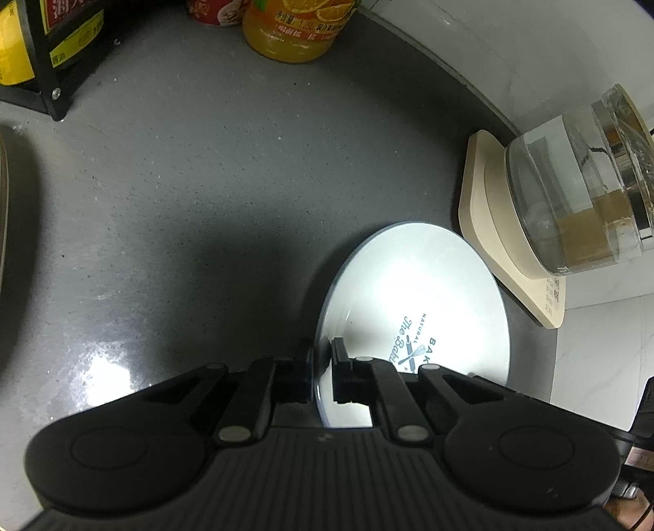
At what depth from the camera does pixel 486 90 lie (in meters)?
0.25

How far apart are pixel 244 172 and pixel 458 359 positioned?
0.19 meters

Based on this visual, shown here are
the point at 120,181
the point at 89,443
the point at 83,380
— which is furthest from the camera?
the point at 120,181

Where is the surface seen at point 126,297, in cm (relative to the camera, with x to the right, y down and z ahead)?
(-10.0, 1.3, 13.3)

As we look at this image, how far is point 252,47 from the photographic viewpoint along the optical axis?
19.3 centimetres

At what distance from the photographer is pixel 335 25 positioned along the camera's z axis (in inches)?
6.95

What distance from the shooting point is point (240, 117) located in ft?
0.59

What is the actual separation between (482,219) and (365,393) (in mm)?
197

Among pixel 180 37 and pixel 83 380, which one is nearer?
pixel 83 380

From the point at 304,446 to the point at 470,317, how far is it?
18.7 cm

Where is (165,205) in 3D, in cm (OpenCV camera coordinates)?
(-8.6, -3.7, 14.9)

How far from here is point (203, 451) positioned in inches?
2.02

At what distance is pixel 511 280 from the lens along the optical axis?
24.0cm

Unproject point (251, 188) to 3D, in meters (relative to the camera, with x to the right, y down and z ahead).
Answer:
(-0.042, -0.050, 0.173)

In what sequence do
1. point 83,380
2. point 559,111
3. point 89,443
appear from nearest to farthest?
point 89,443 → point 83,380 → point 559,111

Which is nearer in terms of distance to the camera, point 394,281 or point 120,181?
point 120,181

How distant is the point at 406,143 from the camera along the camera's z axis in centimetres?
24.2

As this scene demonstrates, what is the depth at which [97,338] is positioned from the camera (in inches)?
4.78

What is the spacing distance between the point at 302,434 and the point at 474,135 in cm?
32.2

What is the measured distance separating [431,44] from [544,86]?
13.1 cm

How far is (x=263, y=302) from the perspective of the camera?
0.537 feet

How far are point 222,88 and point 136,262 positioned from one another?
0.437 feet

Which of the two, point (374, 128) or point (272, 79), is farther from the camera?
point (374, 128)
